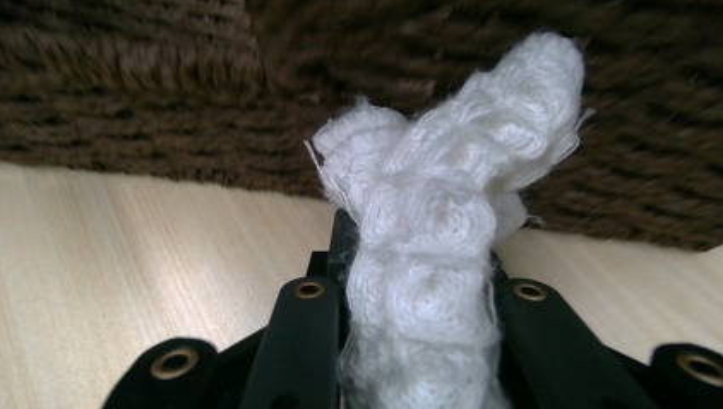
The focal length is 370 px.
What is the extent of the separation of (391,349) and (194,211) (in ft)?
0.358

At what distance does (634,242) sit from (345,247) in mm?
120

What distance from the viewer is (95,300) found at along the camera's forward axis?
128 millimetres

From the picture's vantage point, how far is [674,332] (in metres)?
0.126

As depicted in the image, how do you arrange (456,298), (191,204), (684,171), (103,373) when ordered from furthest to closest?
(191,204) → (103,373) → (684,171) → (456,298)

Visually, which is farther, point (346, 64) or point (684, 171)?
point (684, 171)

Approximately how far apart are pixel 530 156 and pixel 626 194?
0.066 m

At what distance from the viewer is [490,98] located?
0.213 feet

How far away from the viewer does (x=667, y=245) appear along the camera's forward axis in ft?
0.437

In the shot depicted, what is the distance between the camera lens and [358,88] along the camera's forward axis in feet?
0.283

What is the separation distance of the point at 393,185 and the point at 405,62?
0.087 feet

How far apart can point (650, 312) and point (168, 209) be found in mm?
179

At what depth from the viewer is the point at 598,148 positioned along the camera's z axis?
94mm

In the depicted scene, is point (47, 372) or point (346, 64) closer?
point (346, 64)

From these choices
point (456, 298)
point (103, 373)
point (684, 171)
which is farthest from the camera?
point (103, 373)

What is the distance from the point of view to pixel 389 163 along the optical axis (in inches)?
2.88

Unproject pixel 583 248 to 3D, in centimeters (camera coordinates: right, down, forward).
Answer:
(8.3, 1.7, 13.8)

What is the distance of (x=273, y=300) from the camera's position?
12.9cm

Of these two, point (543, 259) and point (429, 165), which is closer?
point (429, 165)

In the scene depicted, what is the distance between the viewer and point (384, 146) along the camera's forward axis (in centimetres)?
7.6

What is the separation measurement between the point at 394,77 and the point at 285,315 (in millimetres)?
54

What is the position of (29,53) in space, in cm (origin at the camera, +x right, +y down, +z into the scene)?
(-7.6, -3.5, 8.5)

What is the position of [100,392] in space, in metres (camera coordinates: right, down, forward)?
(-0.082, 0.059, 0.117)
